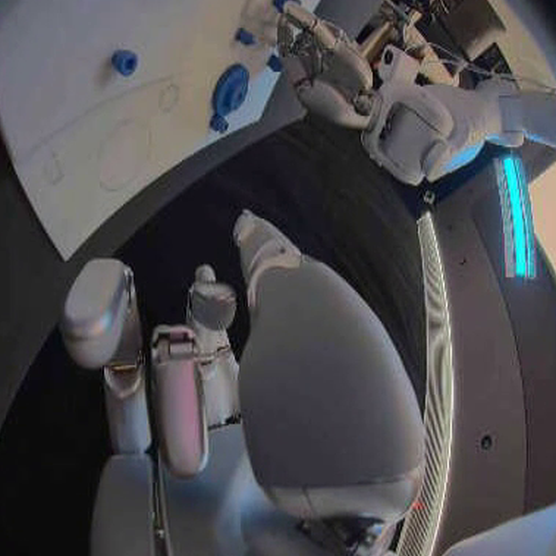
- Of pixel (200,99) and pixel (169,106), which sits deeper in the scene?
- Pixel (200,99)
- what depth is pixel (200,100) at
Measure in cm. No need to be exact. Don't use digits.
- Nineteen centimetres
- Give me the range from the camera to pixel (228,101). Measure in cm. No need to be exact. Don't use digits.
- Twenty-two centimetres
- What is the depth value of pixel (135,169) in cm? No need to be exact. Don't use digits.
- Seventeen centimetres
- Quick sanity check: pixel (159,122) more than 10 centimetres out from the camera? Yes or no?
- Yes
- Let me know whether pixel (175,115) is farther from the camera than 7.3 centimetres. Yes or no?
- Yes
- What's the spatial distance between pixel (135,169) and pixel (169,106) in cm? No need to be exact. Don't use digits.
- Six centimetres
